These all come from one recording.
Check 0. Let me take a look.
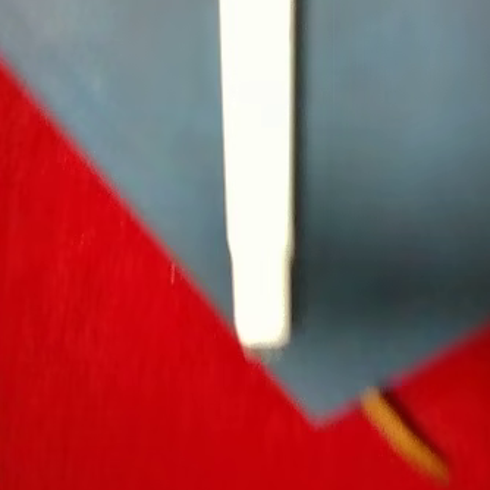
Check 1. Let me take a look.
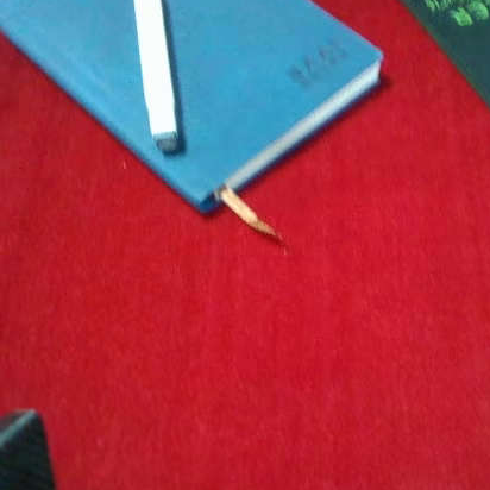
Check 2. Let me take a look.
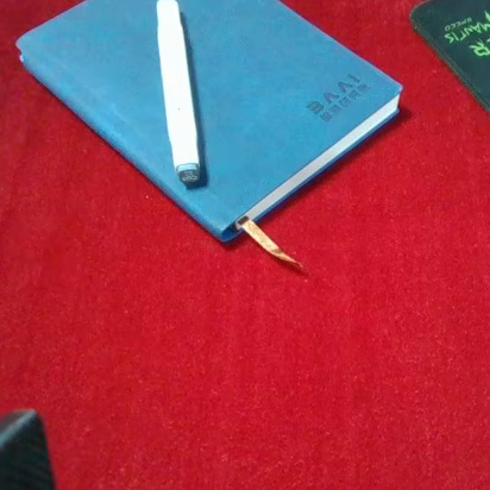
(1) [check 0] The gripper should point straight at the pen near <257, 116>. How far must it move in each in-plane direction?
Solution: Aiming the tool tip at the pen near <257, 116> without moving forward requires 1.7 cm left and 0.5 cm up.
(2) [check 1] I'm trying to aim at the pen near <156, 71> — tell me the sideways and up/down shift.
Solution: For the TCP to aim directly at the pen near <156, 71>, the required in-plane correction is 9.8 cm left and 2.0 cm up.
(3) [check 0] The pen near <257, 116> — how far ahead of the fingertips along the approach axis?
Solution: Looking down the gripper's axis, the fingertips are behind the pen near <257, 116> by 10.4 cm.
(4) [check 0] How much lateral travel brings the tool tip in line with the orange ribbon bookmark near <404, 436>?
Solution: The off-center distance of the orange ribbon bookmark near <404, 436> from the gripper centerline is 2.4 cm right.
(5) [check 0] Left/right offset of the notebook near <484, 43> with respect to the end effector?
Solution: The arm's lateral step to align the jaws with the notebook near <484, 43> is 3.9 cm right.
